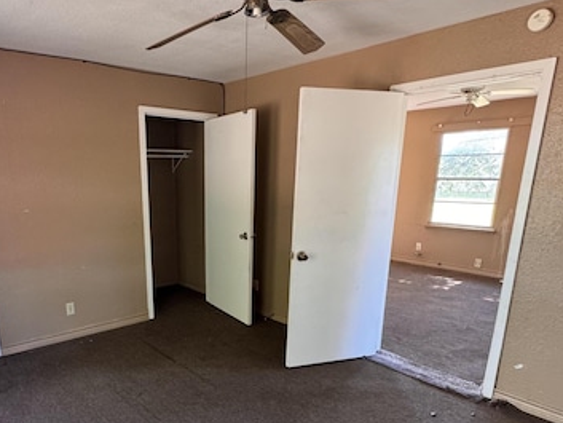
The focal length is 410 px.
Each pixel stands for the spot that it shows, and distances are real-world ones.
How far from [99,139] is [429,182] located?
186 inches

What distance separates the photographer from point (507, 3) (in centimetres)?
257

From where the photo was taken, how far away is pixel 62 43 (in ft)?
8.79

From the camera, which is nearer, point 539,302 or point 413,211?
point 539,302

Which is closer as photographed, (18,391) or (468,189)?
(18,391)

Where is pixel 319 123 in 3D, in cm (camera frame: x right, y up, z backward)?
(20, 53, -282)

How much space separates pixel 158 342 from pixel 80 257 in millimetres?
971

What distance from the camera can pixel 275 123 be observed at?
3.79 meters

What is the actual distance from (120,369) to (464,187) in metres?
5.14

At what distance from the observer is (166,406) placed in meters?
2.24

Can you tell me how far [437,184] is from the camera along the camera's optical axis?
20.8 ft

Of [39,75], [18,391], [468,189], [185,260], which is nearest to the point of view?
[18,391]

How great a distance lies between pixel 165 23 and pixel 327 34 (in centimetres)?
104

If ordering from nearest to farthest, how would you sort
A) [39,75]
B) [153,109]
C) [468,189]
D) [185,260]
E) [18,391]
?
[18,391] → [39,75] → [153,109] → [185,260] → [468,189]

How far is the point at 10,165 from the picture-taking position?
2.72 meters

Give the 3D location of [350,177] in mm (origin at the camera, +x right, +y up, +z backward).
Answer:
(412, 191, -2942)

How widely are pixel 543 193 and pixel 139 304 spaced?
9.87 feet

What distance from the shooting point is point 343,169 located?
292 cm

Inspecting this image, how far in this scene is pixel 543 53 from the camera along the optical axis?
2562 millimetres

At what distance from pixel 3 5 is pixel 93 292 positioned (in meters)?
2.13

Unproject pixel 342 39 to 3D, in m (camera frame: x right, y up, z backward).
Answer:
(0.34, 1.09, -3.03)

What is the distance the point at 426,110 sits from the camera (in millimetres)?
6363
